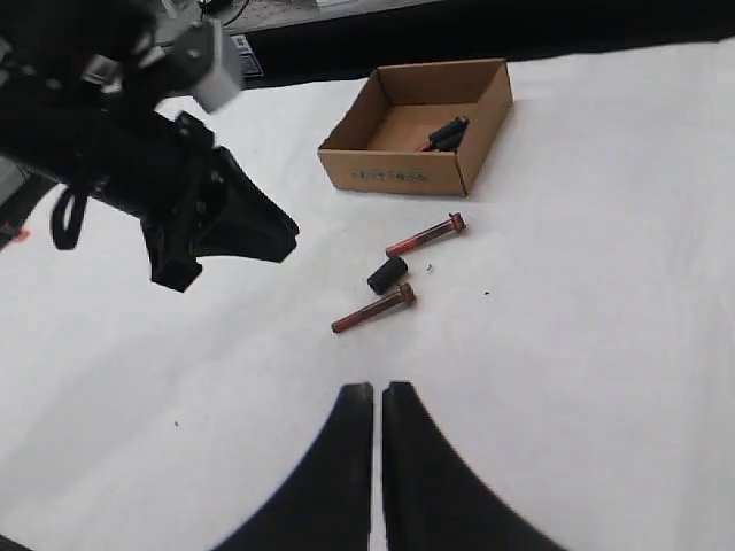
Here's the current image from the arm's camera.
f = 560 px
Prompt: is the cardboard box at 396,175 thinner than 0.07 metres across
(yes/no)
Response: No

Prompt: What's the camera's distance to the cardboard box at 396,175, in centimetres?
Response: Roughly 54 centimetres

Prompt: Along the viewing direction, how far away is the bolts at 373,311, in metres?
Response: Roughly 0.46 metres

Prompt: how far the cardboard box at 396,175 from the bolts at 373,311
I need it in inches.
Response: Roughly 6 inches

